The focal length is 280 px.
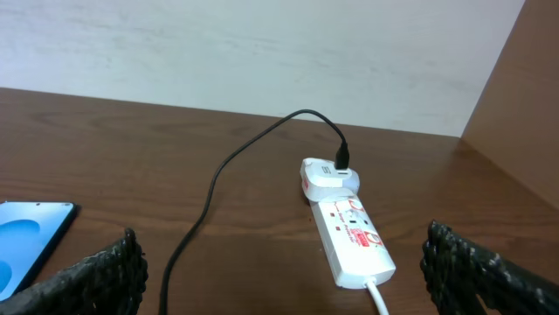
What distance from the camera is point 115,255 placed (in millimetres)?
81

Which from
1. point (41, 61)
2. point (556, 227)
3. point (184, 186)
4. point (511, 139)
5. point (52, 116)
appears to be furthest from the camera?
point (511, 139)

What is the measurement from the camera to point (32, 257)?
25.2cm

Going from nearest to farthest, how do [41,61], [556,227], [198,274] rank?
[198,274], [556,227], [41,61]

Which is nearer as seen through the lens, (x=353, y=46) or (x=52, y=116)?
(x=52, y=116)

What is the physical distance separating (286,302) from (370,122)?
1.647 feet

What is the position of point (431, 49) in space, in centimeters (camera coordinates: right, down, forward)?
(32.2, -22.2, 58.6)

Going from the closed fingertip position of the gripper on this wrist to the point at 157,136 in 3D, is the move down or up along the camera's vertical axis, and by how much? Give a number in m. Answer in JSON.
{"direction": "up", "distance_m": 0.069}

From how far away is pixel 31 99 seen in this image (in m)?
0.53

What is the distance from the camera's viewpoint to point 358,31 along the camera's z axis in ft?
1.82

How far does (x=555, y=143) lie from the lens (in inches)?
19.14

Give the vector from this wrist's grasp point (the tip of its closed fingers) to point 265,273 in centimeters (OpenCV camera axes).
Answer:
(-1.1, 8.4, 19.1)

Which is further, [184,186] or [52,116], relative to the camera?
[52,116]

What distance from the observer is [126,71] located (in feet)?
1.81

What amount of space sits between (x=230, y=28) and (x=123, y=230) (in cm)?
40.0

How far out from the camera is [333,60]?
1.903 ft

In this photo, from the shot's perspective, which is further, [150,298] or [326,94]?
[326,94]

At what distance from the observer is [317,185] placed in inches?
13.54

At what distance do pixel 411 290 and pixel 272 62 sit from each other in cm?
45.5

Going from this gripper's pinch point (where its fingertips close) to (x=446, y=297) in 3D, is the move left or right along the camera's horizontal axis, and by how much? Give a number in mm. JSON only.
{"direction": "right", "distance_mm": 51}

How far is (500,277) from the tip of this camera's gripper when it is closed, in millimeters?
60

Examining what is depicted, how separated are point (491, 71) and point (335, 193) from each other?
1.769 feet

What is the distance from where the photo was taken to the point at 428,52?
58.8 centimetres

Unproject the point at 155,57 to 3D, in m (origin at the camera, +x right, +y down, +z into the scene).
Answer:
(-0.234, -0.191, 0.545)

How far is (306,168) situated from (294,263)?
12.2 centimetres

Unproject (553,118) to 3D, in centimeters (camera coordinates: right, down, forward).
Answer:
(48.1, -6.5, 48.9)

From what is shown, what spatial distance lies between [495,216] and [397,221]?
0.18 meters
